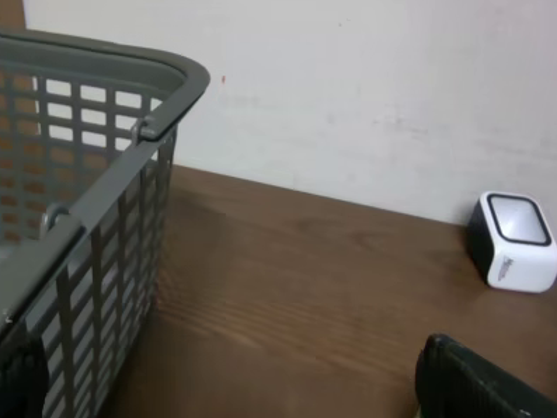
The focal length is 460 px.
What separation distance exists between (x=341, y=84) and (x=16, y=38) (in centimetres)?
45.1

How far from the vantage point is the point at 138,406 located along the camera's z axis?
1.321 feet

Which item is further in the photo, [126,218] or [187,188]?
[187,188]

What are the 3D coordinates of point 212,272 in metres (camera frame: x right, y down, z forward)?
(-0.084, 0.080, 0.568)

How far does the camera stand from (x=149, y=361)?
443 millimetres

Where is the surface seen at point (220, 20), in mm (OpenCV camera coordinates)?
(-88, -285, 674)

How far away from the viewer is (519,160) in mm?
707

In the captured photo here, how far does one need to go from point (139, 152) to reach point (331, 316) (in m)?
0.362

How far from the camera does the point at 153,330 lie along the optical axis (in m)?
0.477

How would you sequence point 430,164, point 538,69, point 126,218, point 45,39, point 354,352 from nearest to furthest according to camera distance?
point 126,218 < point 45,39 < point 354,352 < point 538,69 < point 430,164

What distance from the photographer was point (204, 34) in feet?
2.256

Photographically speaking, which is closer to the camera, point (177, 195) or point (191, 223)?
point (191, 223)

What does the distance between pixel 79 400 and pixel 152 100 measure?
252 mm

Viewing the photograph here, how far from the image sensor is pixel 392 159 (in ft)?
2.415

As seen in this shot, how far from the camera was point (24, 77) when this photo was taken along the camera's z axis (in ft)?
1.354

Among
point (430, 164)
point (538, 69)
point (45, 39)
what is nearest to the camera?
point (45, 39)

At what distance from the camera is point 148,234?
13.61 inches

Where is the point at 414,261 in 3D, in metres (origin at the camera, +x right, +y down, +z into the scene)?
(0.188, 0.073, 0.663)

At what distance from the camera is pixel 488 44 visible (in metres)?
0.639

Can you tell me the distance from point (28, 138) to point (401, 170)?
0.541m

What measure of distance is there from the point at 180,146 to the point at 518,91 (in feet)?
1.707

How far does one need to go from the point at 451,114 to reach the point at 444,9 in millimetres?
147

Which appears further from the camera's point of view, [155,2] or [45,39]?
[155,2]
